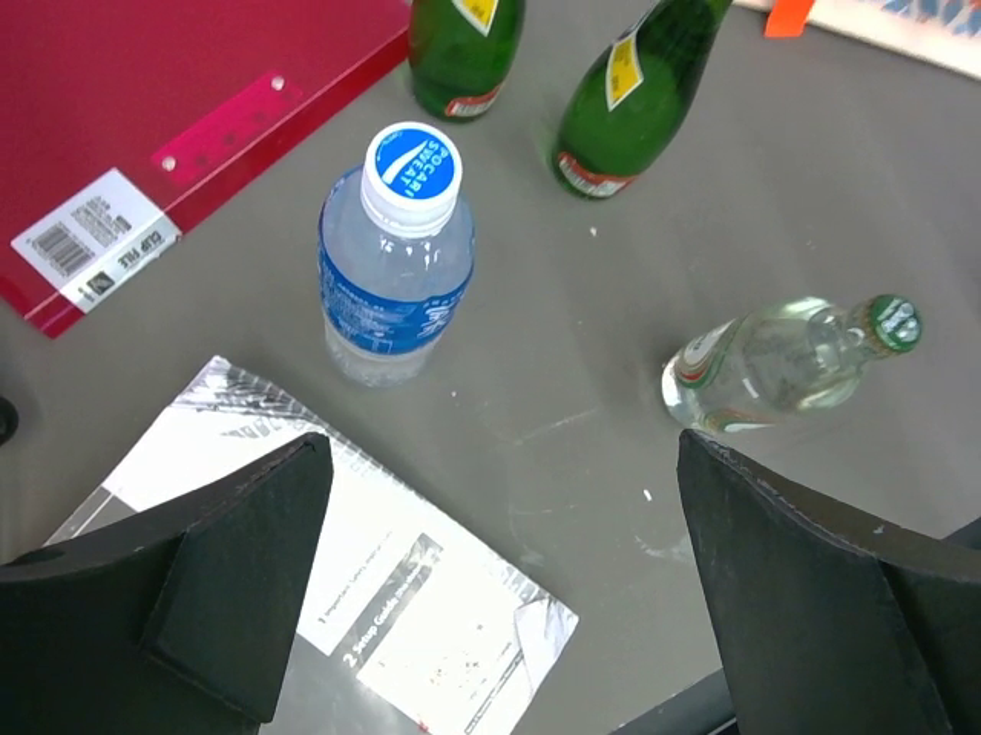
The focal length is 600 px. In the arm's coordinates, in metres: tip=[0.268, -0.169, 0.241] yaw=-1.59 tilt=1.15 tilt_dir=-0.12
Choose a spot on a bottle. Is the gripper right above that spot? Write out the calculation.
Bottle: at (396, 222)
Spot straight below the gripper: (424, 495)
Error right in the picture ≈ -0.028 m
Error up in the picture ≈ 0.071 m
Picture right, in the arm's axes = (cos(yaw), sin(yaw)) = (cos(-1.59), sin(-1.59)) = (-0.019, -1.000)
Picture up, in the arm's axes = (-sin(yaw), cos(yaw)) = (1.000, -0.019)
Move = error right * picture right + error up * picture up = -0.028 * (-0.019, -1.000) + 0.071 * (1.000, -0.019) = (0.072, 0.027) m
New position = tip + move = (0.268, -0.169) + (0.072, 0.027) = (0.340, -0.142) m
Length of the move = sqrt(0.072^2 + 0.027^2) = 0.077 m
Lined up (within 0.02 m)? 0.077 >= 0.02, so no
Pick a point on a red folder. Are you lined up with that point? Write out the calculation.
Red folder: at (147, 107)
Spot straight below the gripper: (424, 495)
Error right in the picture ≈ -0.179 m
Error up in the picture ≈ 0.230 m
Picture right, in the arm's axes = (cos(yaw), sin(yaw)) = (cos(-1.59), sin(-1.59)) = (-0.019, -1.000)
Picture up, in the arm's axes = (-sin(yaw), cos(yaw)) = (1.000, -0.019)
Move = error right * picture right + error up * picture up = -0.179 * (-0.019, -1.000) + 0.230 * (1.000, -0.019) = (0.233, 0.175) m
New position = tip + move = (0.268, -0.169) + (0.233, 0.175) = (0.501, 0.006) m
Length of the move = sqrt(0.233^2 + 0.175^2) = 0.291 m
Lined up (within 0.02 m)? 0.291 >= 0.02, so no
